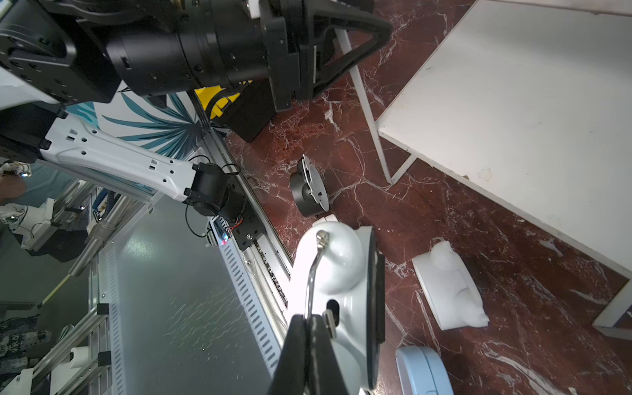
closer: the surface at (518,382) or the surface at (129,104)	surface at (518,382)
straight-line distance the surface at (264,322) to the surface at (550,320) (inches)	16
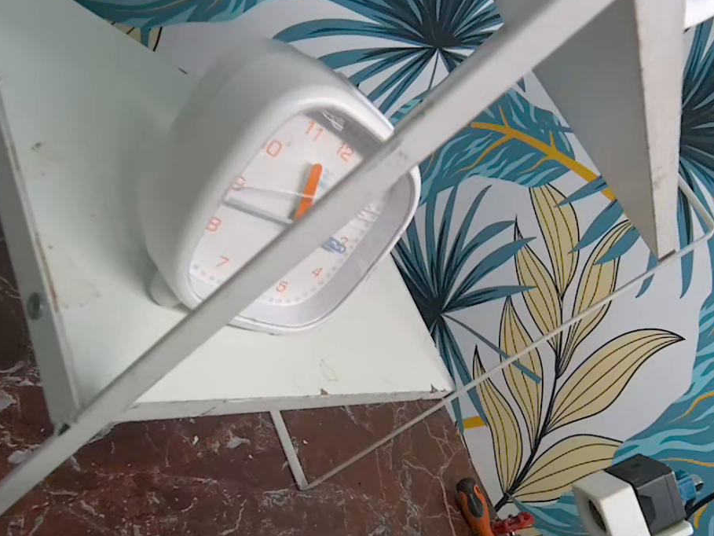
closer: the surface at (291,116) or the surface at (175,314)	surface at (291,116)
straight-line distance the surface at (621,420) to the surface at (140,59) (inches)	28
